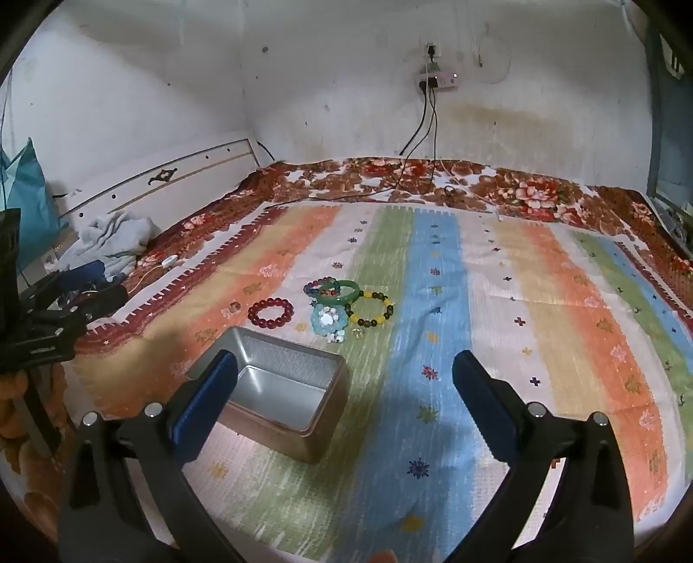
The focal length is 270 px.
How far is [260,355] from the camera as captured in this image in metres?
0.30

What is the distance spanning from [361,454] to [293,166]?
1.28 metres

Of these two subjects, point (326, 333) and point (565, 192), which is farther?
point (565, 192)

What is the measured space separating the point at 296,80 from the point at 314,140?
351 millimetres

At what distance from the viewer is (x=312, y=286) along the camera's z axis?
47.6 cm

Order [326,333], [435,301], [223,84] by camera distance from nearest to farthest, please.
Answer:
1. [326,333]
2. [435,301]
3. [223,84]

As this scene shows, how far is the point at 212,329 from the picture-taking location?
1.233ft

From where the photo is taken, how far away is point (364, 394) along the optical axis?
0.932 ft

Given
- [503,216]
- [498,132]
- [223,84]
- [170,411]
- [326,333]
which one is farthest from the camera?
[223,84]

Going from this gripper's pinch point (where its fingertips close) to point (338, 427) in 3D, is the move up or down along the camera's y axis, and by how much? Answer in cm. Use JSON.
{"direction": "down", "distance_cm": 11.6}

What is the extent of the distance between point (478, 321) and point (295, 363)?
10.62 inches

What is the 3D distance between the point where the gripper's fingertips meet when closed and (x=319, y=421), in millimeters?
101

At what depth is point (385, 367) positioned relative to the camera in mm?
315

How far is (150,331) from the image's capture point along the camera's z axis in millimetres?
370

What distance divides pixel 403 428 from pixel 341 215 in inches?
24.60

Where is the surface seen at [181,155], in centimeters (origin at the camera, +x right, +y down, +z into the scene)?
(-70.9, -53.6, 89.0)

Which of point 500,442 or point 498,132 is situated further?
point 498,132

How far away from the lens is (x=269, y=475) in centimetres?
20.1

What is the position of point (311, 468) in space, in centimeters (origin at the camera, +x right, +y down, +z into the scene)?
(-3.4, 18.0, 20.7)

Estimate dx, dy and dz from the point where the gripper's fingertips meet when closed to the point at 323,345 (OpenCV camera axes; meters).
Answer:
(-0.033, 0.053, 0.228)

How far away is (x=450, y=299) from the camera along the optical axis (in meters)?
0.41

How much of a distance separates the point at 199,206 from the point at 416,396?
1091 mm

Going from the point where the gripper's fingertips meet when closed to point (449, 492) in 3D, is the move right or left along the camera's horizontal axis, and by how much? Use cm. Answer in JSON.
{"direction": "right", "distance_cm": 9.2}

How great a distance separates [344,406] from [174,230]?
836mm

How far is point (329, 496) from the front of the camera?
0.18 m

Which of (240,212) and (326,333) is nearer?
(326,333)

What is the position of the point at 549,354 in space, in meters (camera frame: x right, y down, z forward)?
(0.287, 0.105, 0.284)
